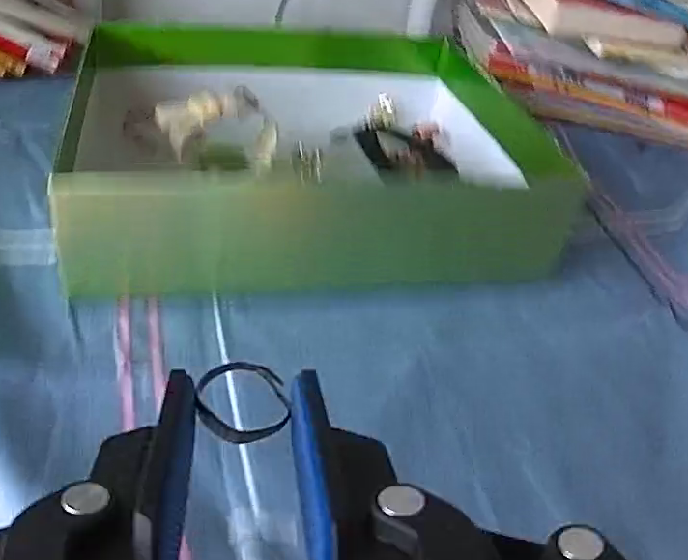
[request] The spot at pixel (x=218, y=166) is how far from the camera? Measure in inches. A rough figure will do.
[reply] 14 inches.
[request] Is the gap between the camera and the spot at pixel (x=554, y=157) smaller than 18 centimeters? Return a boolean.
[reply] False
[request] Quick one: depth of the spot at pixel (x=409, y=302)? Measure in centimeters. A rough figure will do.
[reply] 32 centimeters.
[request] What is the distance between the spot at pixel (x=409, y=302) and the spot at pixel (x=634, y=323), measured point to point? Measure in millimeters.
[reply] 152 millimeters.
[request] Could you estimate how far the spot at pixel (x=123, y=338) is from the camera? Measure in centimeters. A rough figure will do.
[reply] 26 centimeters.
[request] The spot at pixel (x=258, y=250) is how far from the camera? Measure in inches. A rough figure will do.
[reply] 11 inches.
